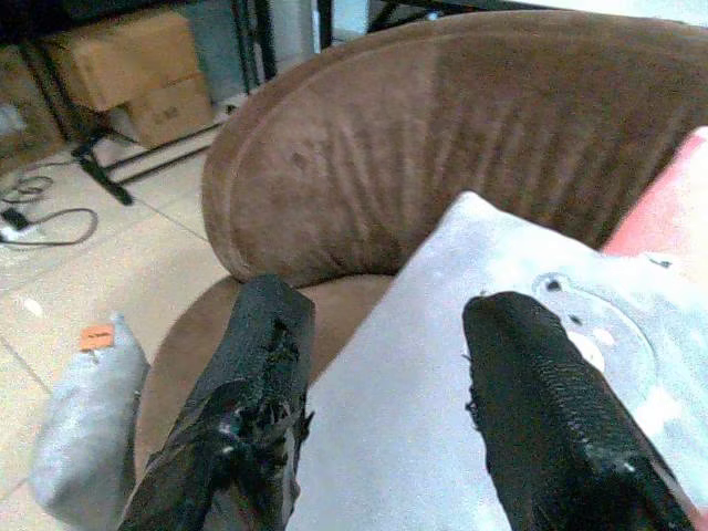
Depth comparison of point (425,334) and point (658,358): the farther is point (425,334).
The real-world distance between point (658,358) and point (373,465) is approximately 15cm.
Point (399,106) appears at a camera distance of 57cm.
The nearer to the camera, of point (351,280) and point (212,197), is point (212,197).
